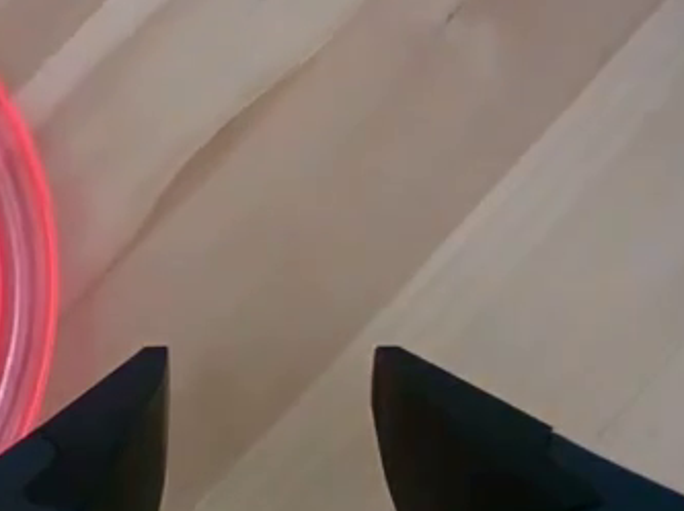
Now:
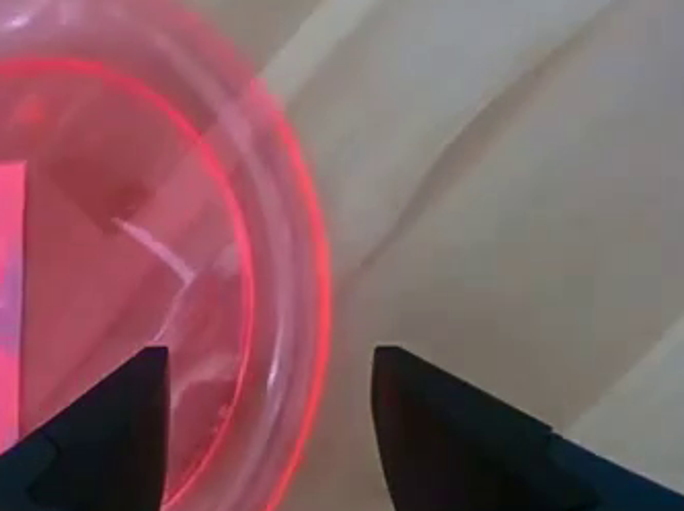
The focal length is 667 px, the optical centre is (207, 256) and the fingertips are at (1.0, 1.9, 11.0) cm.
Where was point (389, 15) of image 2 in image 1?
[142, 42]
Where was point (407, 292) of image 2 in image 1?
[147, 297]
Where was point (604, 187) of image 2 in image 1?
[316, 204]
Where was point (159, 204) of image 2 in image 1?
out of view
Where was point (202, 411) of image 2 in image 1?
out of view
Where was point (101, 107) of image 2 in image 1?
out of view
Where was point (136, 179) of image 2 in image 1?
out of view
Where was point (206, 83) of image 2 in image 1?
out of view
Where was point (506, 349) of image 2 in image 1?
[230, 350]
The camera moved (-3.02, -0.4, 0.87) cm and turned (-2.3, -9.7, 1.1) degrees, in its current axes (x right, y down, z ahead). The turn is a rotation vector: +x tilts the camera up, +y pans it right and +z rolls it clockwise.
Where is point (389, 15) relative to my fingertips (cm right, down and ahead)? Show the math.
Match in image 1: (142, 42)
Lens distortion: small
With the camera's turn undone = (142, 42) rotated by (2.3, 9.7, -1.1) degrees = (251, 13)
Parallax in x = 251 − 389 = -138 px
Pixels from centre = 251 − 207 = 44 px
Depth = (focal length × move right − pixels from centre × move ahead) ÷ parallax = (667 × (-3.02) − 44 × 0.87) ÷ (-138) = (-2014.34 − 38.28) ÷ (-138) = -2052.62 ÷ (-138) = 14.9 cm
Right of the camera = (x − centre x) × depth ÷ focal length = (389 − 207) × 14.9 ÷ 667 = 4.1 cm
Down from the camera = (y − centre y) × depth ÷ focal length = (15 − 256) × 14.9 ÷ 667 = -5.4 cm
From the fingertips = (right, down, depth) − fingertips = (4.1, -5.4, 14.9) − (1.0, 1.9, 11.0) = (3.1, -7.3, 3.9) cm
Between the fingers? no
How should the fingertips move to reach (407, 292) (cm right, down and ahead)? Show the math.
Match in image 1: (147, 297)
Lens distortion: small
With the camera's turn undone = (147, 297) rotated by (2.3, 9.7, -1.1) degrees = (261, 270)
Parallax in x = 261 − 407 = -146 px
Pixels from centre = 261 − 207 = 54 px
Depth = (focal length × move right − pixels from centre × move ahead) ÷ parallax = (667 × (-3.02) − 54 × 0.87) ÷ (-146) = (-2014.34 − 46.98) ÷ (-146) = -2061.32 ÷ (-146) = 14.1 cm
Right of the camera = (x − centre x) × depth ÷ focal length = (407 − 207) × 14.1 ÷ 667 = 4.2 cm
Down from the camera = (y − centre y) × depth ÷ focal length = (292 − 256) × 14.1 ÷ 667 = 0.8 cm
From the fingertips = (right, down, depth) − fingertips = (4.2, 0.8, 14.1) − (1.0, 1.9, 11.0) = (3.2, -1.1, 3.1) cm
Between the fingers? no
